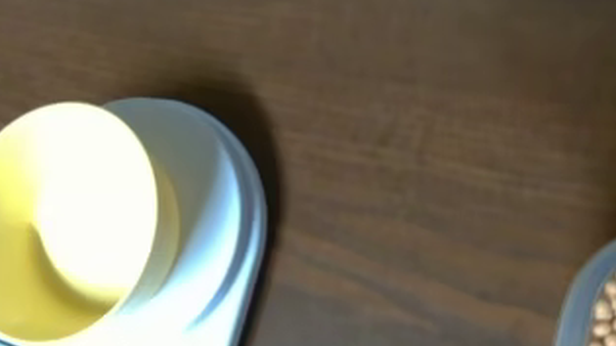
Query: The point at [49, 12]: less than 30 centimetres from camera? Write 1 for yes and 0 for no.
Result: 0
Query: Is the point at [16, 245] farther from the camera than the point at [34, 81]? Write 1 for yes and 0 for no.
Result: 0
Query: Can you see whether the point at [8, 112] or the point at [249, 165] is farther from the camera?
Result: point at [8, 112]
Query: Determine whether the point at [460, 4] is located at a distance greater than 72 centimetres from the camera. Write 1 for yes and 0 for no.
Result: 0
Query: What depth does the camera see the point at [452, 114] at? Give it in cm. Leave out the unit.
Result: 34.9
